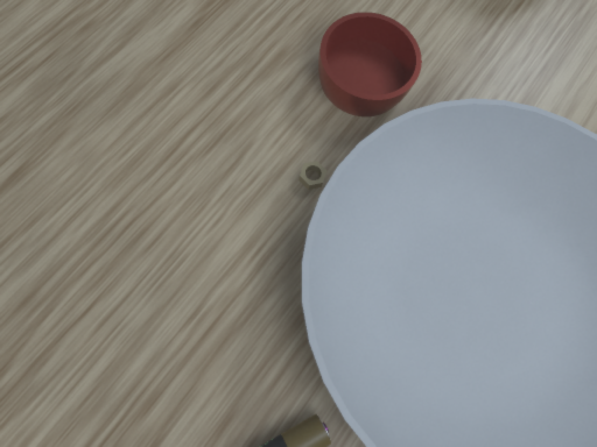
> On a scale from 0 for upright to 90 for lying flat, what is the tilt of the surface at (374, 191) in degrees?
50 degrees
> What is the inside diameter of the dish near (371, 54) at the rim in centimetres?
5.0 cm
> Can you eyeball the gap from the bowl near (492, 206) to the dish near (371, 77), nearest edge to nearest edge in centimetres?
2.2 cm
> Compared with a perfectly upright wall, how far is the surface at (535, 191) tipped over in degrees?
57 degrees
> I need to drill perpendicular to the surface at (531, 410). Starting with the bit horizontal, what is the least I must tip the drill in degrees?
64 degrees
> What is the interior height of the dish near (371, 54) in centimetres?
1.7 cm
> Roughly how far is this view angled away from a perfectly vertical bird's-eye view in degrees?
18 degrees
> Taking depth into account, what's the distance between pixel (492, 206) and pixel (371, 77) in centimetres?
9.9 cm
